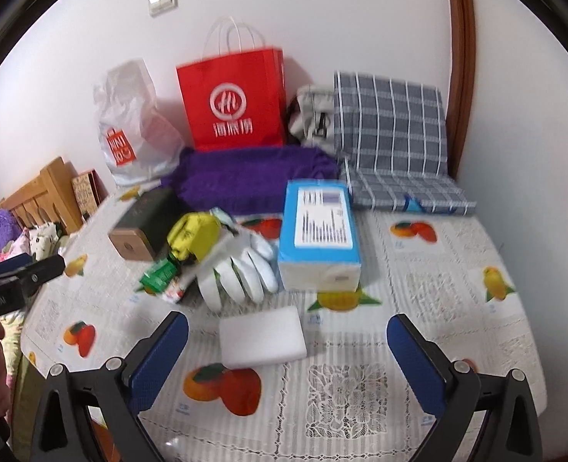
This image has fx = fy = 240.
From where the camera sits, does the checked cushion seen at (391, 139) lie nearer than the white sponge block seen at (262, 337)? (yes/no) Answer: No.
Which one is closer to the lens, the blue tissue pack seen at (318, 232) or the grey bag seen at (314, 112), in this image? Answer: The blue tissue pack.
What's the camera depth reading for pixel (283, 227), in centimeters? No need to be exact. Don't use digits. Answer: Twenty-eight centimetres.
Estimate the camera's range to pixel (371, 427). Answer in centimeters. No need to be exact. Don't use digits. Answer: Fifteen centimetres.
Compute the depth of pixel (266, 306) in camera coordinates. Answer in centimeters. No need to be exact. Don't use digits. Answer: Twenty-seven centimetres.
